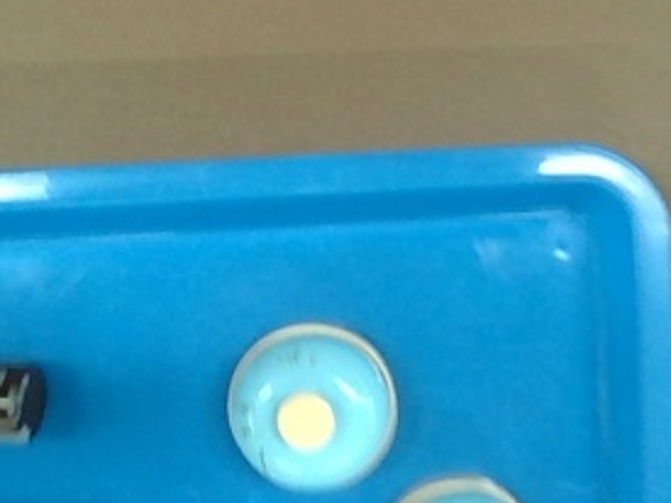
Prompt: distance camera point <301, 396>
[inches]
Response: About 13.7 in

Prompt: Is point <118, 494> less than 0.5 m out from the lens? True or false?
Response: True

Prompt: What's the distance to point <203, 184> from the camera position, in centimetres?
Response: About 35.5 cm

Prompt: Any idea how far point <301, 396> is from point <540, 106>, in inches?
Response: About 5.9 in

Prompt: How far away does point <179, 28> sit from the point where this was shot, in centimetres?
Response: About 39.1 cm

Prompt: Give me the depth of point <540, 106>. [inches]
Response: About 14.9 in

